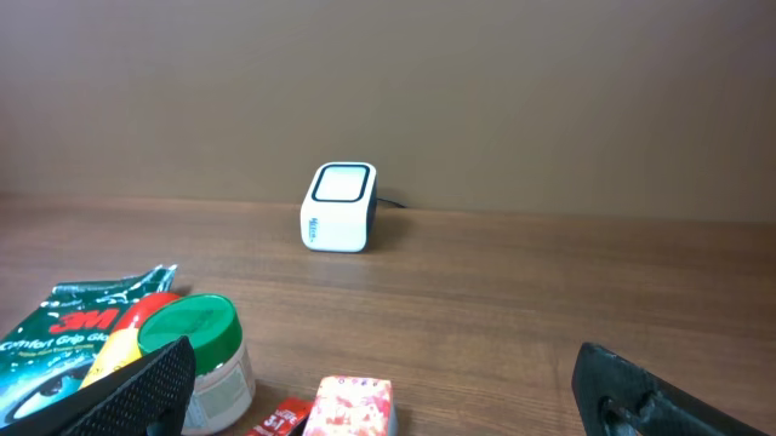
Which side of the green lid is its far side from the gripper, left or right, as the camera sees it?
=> left
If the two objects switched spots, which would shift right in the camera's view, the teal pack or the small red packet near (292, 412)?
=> the teal pack
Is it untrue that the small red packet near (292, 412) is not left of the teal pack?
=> no
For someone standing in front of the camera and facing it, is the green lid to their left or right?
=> right
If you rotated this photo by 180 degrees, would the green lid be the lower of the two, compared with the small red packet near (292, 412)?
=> yes
